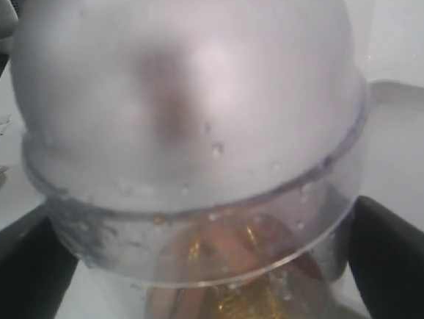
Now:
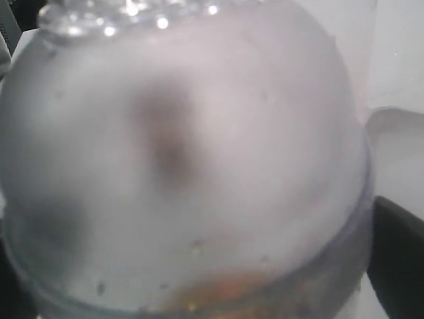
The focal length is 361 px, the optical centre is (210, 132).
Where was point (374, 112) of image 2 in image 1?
[373, 85]
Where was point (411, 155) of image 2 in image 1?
[405, 125]
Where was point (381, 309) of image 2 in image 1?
on the gripper
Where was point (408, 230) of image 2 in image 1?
on the gripper
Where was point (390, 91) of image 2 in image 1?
[391, 66]
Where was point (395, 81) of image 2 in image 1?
[397, 57]
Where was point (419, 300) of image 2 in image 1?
on the gripper
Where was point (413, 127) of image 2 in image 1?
[410, 99]
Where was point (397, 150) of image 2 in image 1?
[391, 120]
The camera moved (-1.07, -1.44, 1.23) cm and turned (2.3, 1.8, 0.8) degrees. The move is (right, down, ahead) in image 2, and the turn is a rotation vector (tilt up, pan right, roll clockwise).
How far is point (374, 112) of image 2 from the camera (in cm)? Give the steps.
Match in image 1: (373, 85)
Lens distortion: small
Corrected for the turn = (373, 85) rotated by (-2.3, -1.8, -0.8) degrees = (358, 98)
Disparity in x = 358 - 374 = -16 px
Pixels from centre = 358 - 210 = 148 px
Depth = (focal length * move right - pixels from centre * move ahead) / disparity = (361 * (-1.07) - 148 * 1.23) / (-16) = (-386.27 - 182.04) / (-16) = -568.31 / (-16) = 35.5 cm
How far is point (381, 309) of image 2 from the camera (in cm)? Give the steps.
Match in image 1: it moves with the camera, so can't triangulate
Depth ≈ 9.2 cm
